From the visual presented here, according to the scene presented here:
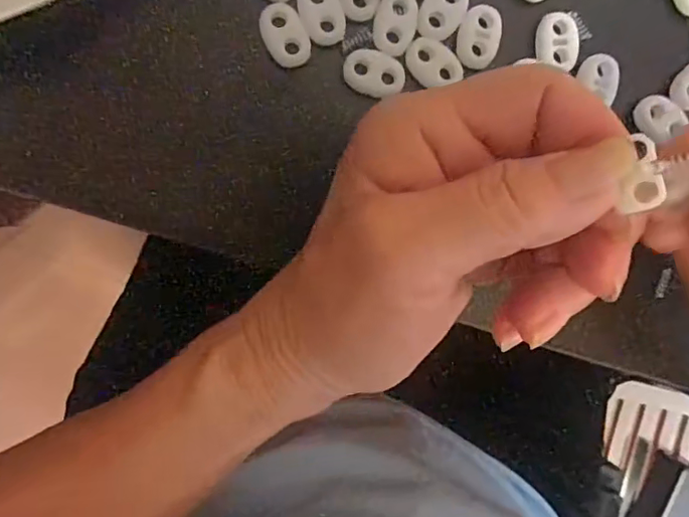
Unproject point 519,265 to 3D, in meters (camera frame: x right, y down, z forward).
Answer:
(0.053, 0.002, 0.173)

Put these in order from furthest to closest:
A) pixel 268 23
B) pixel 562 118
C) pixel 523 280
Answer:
pixel 268 23
pixel 523 280
pixel 562 118

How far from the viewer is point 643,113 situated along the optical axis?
8.50 inches

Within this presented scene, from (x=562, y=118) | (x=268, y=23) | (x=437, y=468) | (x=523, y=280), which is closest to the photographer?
(x=562, y=118)

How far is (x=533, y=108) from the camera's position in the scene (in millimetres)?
143

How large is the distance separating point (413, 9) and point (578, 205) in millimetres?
107

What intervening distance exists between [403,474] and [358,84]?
189 millimetres

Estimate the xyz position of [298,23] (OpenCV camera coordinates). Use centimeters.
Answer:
(-1.6, -8.3, 19.8)

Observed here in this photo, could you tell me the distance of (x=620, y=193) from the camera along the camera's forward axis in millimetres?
137

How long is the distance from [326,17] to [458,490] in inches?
9.35

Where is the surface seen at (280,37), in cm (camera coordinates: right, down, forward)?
(-2.3, -7.8, 19.8)

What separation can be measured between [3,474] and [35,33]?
5.65 inches

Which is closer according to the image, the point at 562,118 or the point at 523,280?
the point at 562,118

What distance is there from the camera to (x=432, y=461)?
0.994 feet

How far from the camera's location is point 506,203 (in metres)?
0.131

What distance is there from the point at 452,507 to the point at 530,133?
0.209 m

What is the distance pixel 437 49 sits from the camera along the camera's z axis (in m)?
0.205

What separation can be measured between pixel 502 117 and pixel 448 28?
0.077 metres

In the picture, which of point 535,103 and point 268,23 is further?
point 268,23

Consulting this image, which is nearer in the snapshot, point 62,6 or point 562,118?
point 562,118

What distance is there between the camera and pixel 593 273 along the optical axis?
150 mm

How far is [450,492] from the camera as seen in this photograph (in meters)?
0.292

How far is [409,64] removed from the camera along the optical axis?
0.206 meters
